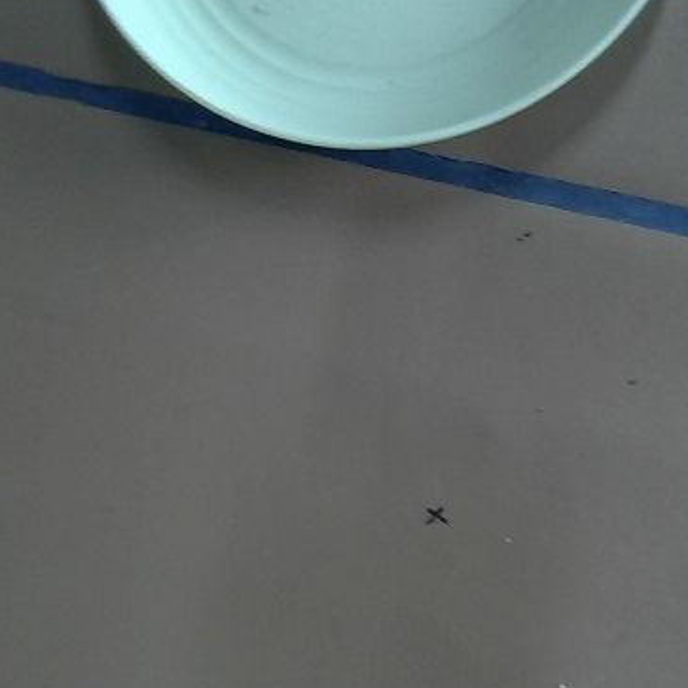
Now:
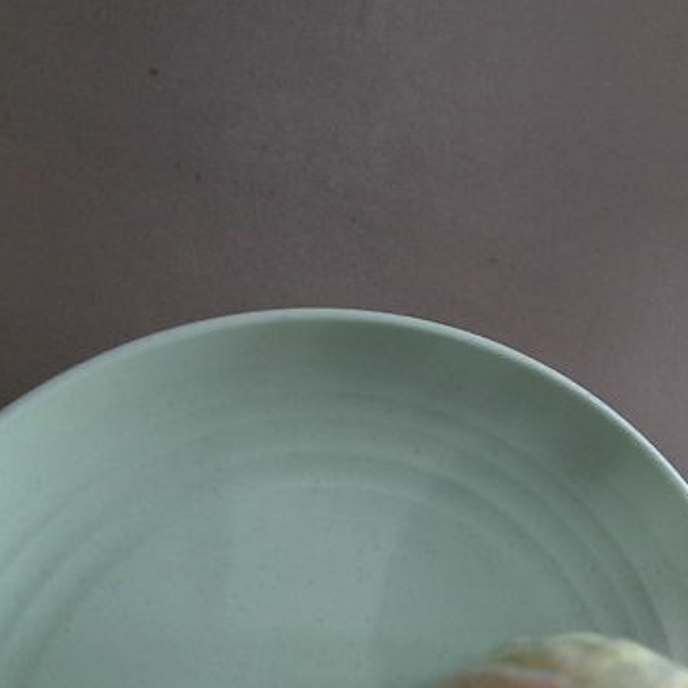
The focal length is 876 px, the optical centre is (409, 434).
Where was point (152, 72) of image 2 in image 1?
out of view
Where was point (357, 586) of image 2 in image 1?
out of view
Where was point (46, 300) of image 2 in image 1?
out of view
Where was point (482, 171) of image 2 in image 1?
out of view
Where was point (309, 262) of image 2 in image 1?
out of view
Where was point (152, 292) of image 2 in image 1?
out of view
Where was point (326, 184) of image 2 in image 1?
out of view
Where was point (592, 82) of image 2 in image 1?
out of view
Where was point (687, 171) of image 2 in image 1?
out of view
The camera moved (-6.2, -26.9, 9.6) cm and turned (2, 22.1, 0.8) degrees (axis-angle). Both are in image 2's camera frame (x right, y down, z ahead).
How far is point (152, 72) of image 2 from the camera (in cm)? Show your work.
In image 1: out of view, so can't triangulate
Depth ~ 22.5 cm
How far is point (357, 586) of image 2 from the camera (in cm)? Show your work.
In image 1: out of view, so can't triangulate
Depth ~ 21.9 cm
